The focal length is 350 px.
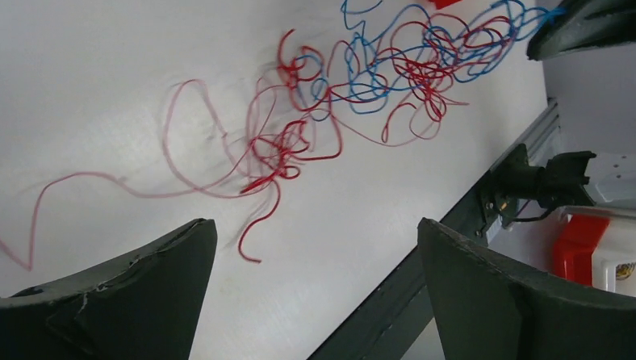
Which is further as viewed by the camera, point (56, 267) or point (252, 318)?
point (252, 318)

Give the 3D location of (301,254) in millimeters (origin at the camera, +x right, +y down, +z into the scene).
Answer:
(-18, 81, 379)

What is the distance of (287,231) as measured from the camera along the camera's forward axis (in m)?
0.366

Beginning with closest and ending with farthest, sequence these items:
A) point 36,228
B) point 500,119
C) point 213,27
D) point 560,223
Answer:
1. point 36,228
2. point 213,27
3. point 500,119
4. point 560,223

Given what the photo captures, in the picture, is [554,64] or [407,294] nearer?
[407,294]

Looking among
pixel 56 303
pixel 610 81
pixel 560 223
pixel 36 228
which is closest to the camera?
pixel 56 303

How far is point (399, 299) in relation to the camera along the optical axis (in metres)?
0.490

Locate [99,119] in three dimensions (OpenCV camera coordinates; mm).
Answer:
(-161, -45, 258)

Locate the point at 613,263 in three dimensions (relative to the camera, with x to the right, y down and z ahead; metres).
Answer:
(0.656, 0.185, 0.762)

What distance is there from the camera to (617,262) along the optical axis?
2.488 ft

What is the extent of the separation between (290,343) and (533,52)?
0.352 meters

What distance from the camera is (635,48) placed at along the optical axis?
2.172ft

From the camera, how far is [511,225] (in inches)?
27.16

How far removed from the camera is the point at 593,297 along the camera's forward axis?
0.068 m

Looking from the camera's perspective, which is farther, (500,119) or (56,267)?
(500,119)

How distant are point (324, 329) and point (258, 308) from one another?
99 millimetres

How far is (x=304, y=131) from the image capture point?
1.220 ft

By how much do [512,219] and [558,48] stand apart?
20.28 inches

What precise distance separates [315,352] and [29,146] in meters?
0.340

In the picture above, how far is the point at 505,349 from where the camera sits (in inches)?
3.10

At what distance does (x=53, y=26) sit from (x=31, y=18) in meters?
0.012

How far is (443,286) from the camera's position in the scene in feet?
0.385

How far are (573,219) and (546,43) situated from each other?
82.6 centimetres
